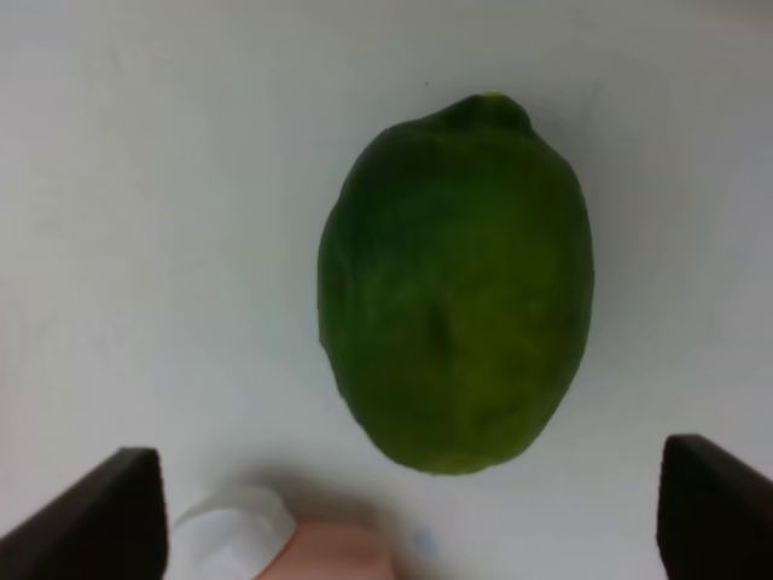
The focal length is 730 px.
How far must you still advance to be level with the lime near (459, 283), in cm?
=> 5.0 centimetres
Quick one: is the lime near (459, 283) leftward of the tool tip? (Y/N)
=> N
